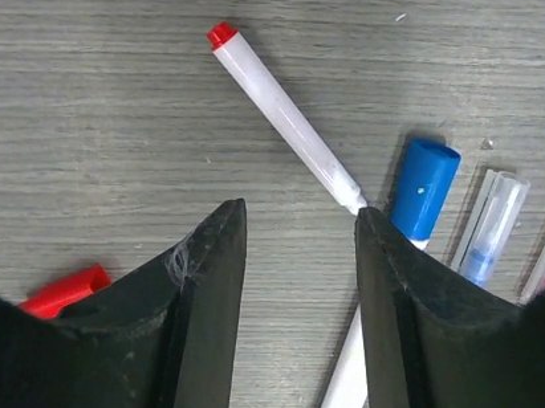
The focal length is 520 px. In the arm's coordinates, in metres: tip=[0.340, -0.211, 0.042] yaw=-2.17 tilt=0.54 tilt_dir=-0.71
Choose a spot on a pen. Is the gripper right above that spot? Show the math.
Pen: at (501, 198)
Going straight down, the gripper lands at: (290, 171)
Error right in the picture ≈ 0.072 m
Error up in the picture ≈ -0.008 m
Picture right, in the arm's axes = (cos(yaw), sin(yaw)) = (cos(-2.17), sin(-2.17)) = (-0.564, -0.826)
Picture up, in the arm's axes = (-sin(yaw), cos(yaw)) = (0.826, -0.564)
Move = error right × picture right + error up × picture up = 0.072 × (-0.564, -0.826) + (-0.008) × (0.826, -0.564) = (-0.047, -0.055) m
Goal = tip + move = (0.340, -0.211) + (-0.047, -0.055) = (0.293, -0.266) m
Distance to move = √((-0.047)² + (-0.055)²) = 0.072 m
Lined up (within 0.02 m)? 0.072 ≥ 0.02, so no
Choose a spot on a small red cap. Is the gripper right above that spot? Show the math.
Small red cap: at (224, 32)
Going straight down, the gripper lands at: (290, 171)
Error right in the picture ≈ -0.021 m
Error up in the picture ≈ 0.048 m
Picture right, in the arm's axes = (cos(yaw), sin(yaw)) = (cos(-2.17), sin(-2.17)) = (-0.564, -0.826)
Picture up, in the arm's axes = (-sin(yaw), cos(yaw)) = (0.826, -0.564)
Move = error right × picture right + error up × picture up = -0.021 × (-0.564, -0.826) + 0.048 × (0.826, -0.564) = (0.051, -0.010) m
Goal = tip + move = (0.340, -0.211) + (0.051, -0.010) = (0.391, -0.221) m
Distance to move = √(0.051² + (-0.010)²) = 0.052 m
Lined up (within 0.02 m)? 0.052 ≥ 0.02, so no
